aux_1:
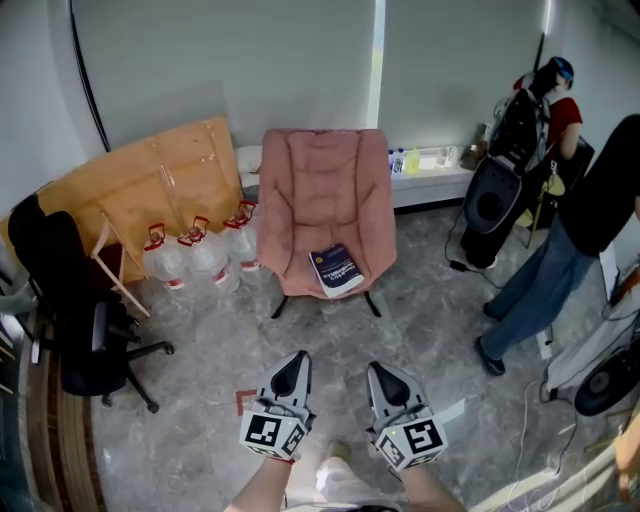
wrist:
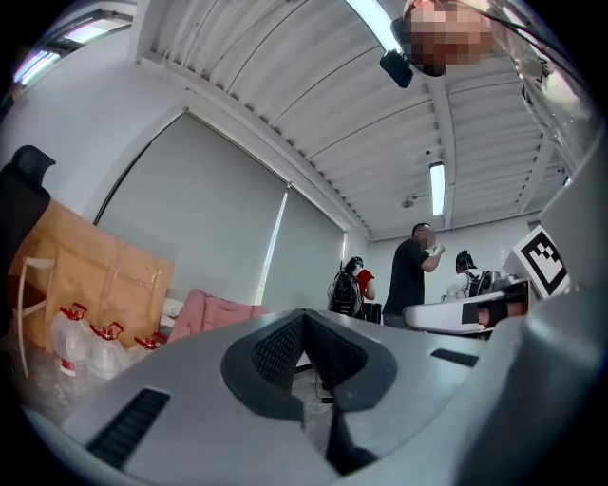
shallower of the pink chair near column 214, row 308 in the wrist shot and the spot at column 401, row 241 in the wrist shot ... The pink chair near column 214, row 308 in the wrist shot.
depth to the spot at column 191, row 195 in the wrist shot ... 112 cm.
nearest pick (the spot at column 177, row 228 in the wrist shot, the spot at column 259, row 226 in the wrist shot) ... The spot at column 177, row 228 in the wrist shot.
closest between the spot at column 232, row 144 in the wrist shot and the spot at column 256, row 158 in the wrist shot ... The spot at column 232, row 144 in the wrist shot.
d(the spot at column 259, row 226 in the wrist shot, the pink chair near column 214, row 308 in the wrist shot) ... 101 cm.
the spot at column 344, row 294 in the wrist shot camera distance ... 133 cm.
